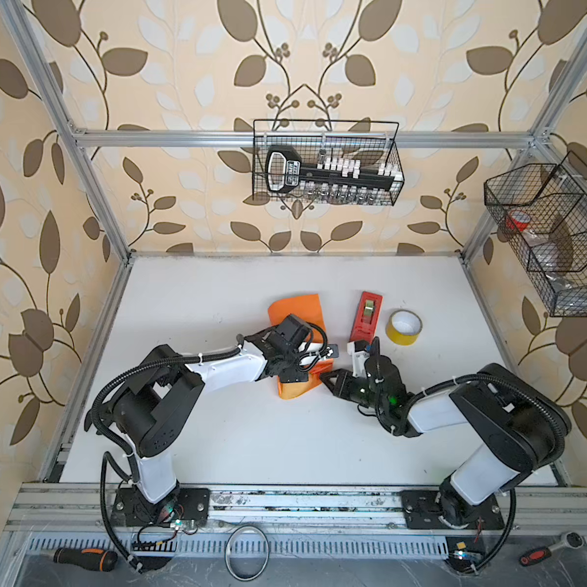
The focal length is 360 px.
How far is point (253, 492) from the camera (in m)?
0.783
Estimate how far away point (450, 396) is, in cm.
52.0
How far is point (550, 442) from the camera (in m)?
0.464
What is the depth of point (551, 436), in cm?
45.5
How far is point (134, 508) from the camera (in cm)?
74.8
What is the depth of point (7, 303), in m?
0.740
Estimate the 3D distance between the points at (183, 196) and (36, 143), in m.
0.382
